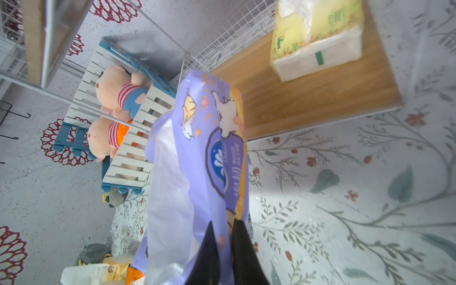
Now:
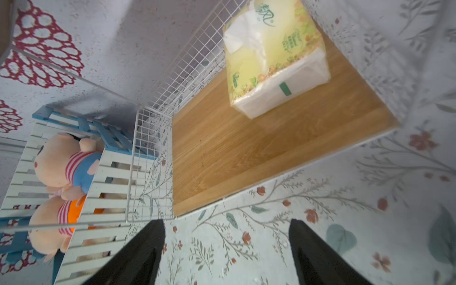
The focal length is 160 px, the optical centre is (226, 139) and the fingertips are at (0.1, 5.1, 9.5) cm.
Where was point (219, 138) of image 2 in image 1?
[251, 94]
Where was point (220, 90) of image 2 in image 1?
[259, 53]
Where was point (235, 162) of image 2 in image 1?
[260, 115]
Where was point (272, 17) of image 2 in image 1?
out of view
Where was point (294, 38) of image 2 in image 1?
[339, 13]
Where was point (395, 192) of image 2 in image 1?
[380, 152]
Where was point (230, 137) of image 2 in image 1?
[260, 95]
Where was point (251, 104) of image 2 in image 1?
[287, 66]
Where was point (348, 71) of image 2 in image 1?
[378, 53]
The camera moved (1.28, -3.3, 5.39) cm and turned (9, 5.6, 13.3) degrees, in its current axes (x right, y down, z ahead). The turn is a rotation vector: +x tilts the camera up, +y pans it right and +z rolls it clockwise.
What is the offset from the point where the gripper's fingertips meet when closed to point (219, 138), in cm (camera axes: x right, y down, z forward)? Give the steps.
In image 1: (251, 94)
Lens distortion: small, but non-square pixels can throw off triangulation
Depth ≈ 23.9 cm
Right of the camera = (x - centre x) × depth / focal length = (219 - 226) × 23.9 / 160 = -1.0 cm
Down from the camera = (y - centre y) × depth / focal length = (138 - 139) × 23.9 / 160 = -0.1 cm
Offset = (right, down, depth) - fingertips = (-1.0, -0.1, 23.9) - (0.1, 5.1, 9.5) = (-1.1, -5.2, 14.4) cm
If I closed now, would that point be between the fingertips? no
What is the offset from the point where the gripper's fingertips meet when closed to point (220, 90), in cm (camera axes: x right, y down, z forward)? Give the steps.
In image 1: (259, 53)
Lens distortion: small, but non-square pixels can throw off triangulation
Depth ≈ 26.8 cm
Right of the camera ≈ -1.0 cm
Down from the camera ≈ -7.7 cm
Offset = (right, down, depth) - fingertips = (-1.0, -7.7, 26.8) - (0.1, 5.1, 9.5) = (-1.1, -12.8, 17.3) cm
If I closed now, would that point be between the fingertips? no
